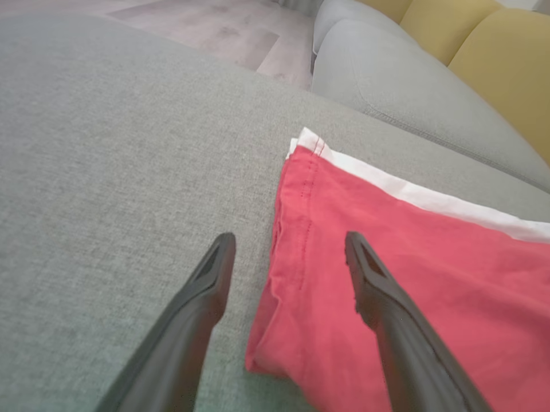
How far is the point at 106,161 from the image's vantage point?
15.2 centimetres

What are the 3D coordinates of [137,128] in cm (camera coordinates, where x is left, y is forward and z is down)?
(8.5, 17.9, -4.8)

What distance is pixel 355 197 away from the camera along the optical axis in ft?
0.595

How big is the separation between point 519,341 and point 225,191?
0.569 feet

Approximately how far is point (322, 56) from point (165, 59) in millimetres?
1048

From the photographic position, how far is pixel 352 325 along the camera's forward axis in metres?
0.121

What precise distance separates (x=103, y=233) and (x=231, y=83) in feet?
0.659

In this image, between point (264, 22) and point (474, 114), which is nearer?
point (474, 114)

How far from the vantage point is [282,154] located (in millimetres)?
203

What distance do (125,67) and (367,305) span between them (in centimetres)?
25.6

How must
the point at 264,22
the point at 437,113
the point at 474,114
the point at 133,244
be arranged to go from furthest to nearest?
the point at 264,22
the point at 474,114
the point at 437,113
the point at 133,244

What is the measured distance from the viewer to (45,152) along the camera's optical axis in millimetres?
146

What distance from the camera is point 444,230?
18.2 cm

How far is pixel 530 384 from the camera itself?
11.6 centimetres

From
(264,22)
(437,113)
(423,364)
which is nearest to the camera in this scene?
(423,364)

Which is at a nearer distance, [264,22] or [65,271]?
[65,271]

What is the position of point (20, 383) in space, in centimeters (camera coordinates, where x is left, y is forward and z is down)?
(8.0, 8.4, 5.6)

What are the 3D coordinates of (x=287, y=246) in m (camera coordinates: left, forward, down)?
(-0.006, 0.138, 0.020)

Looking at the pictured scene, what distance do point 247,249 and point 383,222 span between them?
8.9 cm

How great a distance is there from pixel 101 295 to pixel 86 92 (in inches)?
5.96

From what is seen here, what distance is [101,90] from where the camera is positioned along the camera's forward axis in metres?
0.199

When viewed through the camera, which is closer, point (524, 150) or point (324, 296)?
point (324, 296)

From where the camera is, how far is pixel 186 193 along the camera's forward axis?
0.499ft
